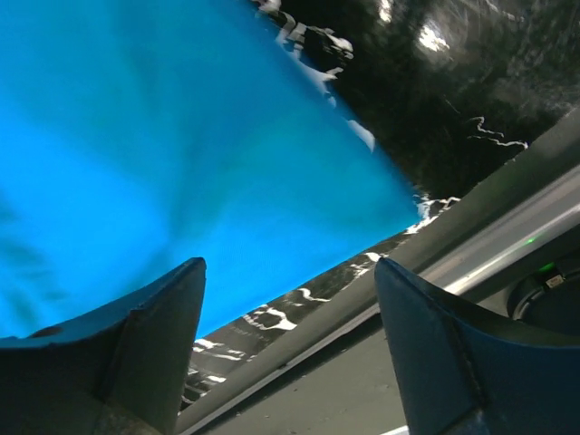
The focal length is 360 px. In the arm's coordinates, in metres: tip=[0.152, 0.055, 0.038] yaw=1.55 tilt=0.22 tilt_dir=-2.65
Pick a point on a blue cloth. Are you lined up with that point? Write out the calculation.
Blue cloth: pixel (166, 138)
Spot straight below the gripper: (297, 219)
Offset right in the image ≈ -0.054 m
Offset up in the image ≈ 0.043 m
Image right, in the arm's axes = (cos(yaw), sin(yaw)) = (cos(1.55), sin(1.55)) = (0.021, 1.000)
Image up, in the arm's axes = (-sin(yaw), cos(yaw)) = (-1.000, 0.021)
Move = offset right * image right + offset up * image up = -0.054 * (0.021, 1.000) + 0.043 * (-1.000, 0.021) = (-0.044, -0.053) m
Target = tip + move = (0.152, 0.055) + (-0.044, -0.053) = (0.108, 0.002) m
Distance to move = sqrt((-0.044)^2 + (-0.053)^2) = 0.069 m
Lined up (within 0.02 m)? 0.069 >= 0.02, so no
